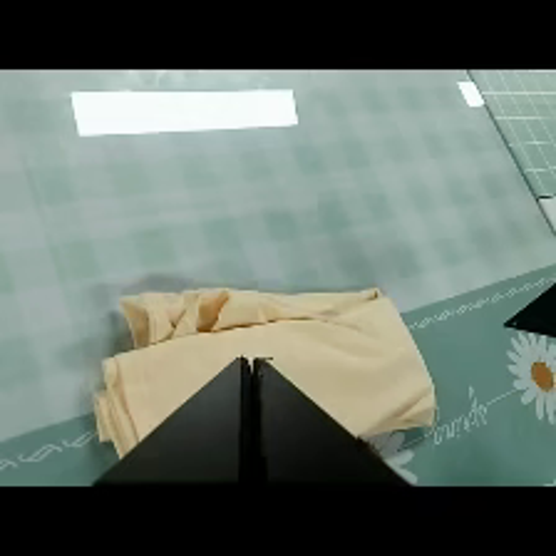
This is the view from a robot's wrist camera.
Between the spot at (438, 443) and the spot at (202, 299), the one closer to the camera is the spot at (202, 299).
The spot at (482, 363) sits 71.5 cm from the camera.
Along the camera's viewing axis, the spot at (117, 311) is 52.6 cm out.
